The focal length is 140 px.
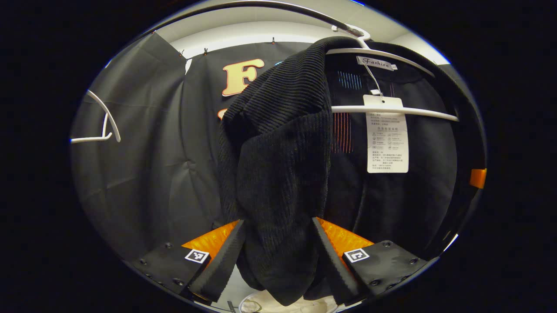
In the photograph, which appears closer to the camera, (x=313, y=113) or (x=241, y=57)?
(x=313, y=113)

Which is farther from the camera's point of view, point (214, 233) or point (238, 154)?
point (238, 154)

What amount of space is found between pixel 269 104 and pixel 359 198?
0.522 ft

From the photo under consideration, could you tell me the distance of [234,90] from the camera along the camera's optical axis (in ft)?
2.685

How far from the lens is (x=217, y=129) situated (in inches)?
33.64

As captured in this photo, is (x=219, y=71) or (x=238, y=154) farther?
(x=219, y=71)

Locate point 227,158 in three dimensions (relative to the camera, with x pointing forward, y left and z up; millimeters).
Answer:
(170, 64, 0)

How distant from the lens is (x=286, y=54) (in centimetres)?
78.4

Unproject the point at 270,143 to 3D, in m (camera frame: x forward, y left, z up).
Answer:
(0.125, 0.007, 0.016)

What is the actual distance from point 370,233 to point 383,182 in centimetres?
8.6

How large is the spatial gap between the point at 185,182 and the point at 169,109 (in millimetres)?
553

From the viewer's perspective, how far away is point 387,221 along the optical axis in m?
0.124

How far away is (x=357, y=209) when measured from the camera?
0.142 metres

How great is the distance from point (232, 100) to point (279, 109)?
2.824ft

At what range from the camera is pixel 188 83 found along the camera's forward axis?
0.787 m

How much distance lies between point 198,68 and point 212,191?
3.799 ft

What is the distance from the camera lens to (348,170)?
140mm

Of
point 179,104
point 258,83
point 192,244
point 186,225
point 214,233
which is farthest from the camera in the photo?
point 179,104

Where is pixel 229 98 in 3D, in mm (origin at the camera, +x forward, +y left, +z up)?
(826, 331, 470)

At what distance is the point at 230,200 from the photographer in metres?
0.157

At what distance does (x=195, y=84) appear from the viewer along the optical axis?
2.657ft

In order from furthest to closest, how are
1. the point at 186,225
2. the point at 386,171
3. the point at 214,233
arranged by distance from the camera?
the point at 186,225
the point at 386,171
the point at 214,233

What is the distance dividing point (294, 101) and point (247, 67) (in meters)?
1.023
